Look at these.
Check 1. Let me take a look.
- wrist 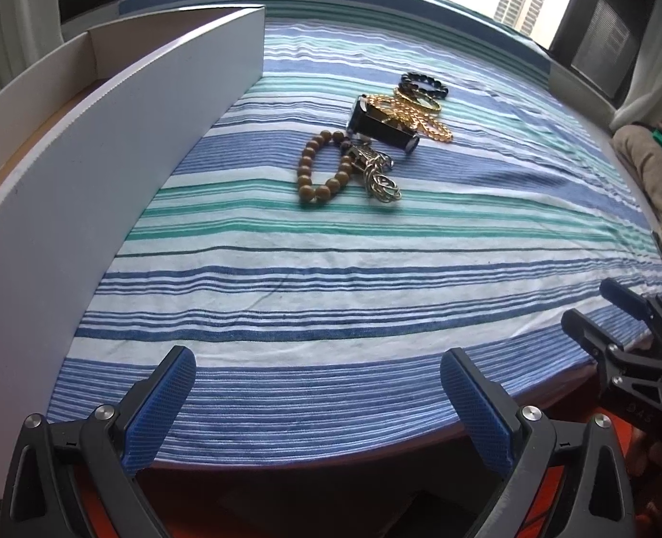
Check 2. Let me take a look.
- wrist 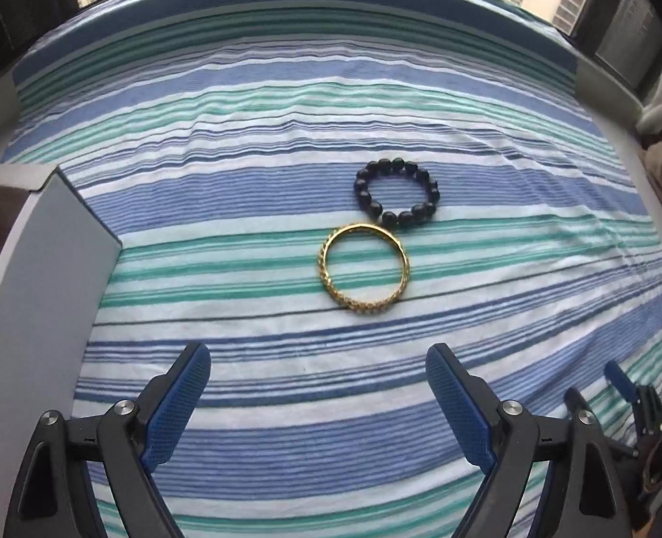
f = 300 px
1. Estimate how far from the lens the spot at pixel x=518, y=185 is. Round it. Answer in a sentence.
It's roughly 10 inches from the lens.
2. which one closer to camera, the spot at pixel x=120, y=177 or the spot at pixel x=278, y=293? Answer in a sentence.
The spot at pixel x=278, y=293 is nearer.
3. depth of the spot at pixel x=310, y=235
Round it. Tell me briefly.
About 8 inches from the camera.
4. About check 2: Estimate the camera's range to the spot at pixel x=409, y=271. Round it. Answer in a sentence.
The spot at pixel x=409, y=271 sits about 8 inches away.
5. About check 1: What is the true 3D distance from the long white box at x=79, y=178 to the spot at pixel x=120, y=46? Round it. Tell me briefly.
Estimated: 14 inches.
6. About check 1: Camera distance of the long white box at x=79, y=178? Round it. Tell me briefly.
Depth: 4 inches.
